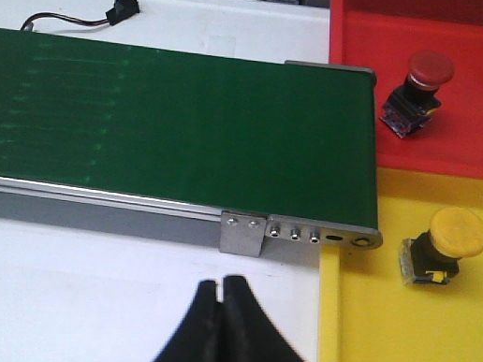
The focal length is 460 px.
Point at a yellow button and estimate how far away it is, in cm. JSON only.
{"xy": [459, 232], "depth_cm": 31.2}
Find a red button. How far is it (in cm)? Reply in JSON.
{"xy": [431, 68], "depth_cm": 38.5}
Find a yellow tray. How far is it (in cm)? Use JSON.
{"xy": [419, 354], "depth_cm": 33.9}
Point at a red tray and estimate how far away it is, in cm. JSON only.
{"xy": [384, 19], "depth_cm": 53.3}
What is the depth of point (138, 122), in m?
0.36
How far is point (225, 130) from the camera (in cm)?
36.2
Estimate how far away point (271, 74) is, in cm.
39.2
